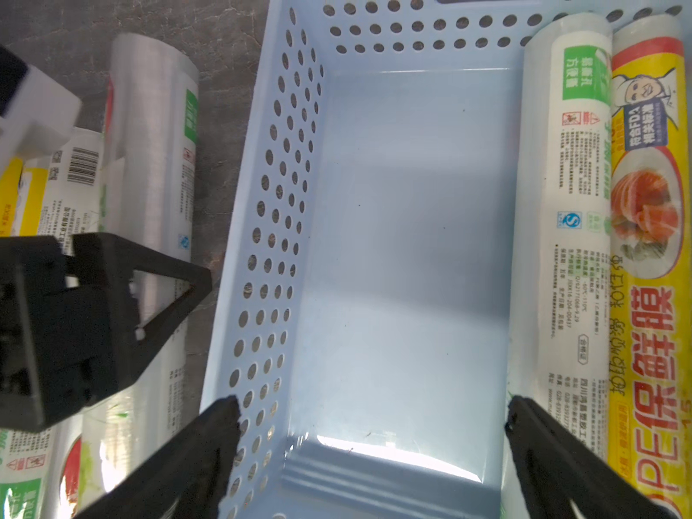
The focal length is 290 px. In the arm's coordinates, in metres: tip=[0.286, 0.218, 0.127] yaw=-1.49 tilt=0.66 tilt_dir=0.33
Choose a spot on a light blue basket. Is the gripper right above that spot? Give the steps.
Light blue basket: at (358, 350)
Spot straight below the gripper: (400, 361)
Gap right in the image ≈ -0.031 m
Gap up in the image ≈ 0.005 m
Image right, in the arm's axes = (cos(yaw), sin(yaw)) = (cos(-1.49), sin(-1.49)) = (0.081, -0.997)
Image up, in the arm's axes = (-sin(yaw), cos(yaw)) = (0.997, 0.081)
Move = gap right × image right + gap up × image up = -0.031 × (0.081, -0.997) + 0.005 × (0.997, 0.081) = (0.002, 0.031) m
Target = tip + move = (0.286, 0.218) + (0.002, 0.031) = (0.288, 0.249) m
Distance to move = √(0.002² + 0.031²) = 0.031 m
Lined up (within 0.02 m)? 0.031 ≥ 0.02, so no
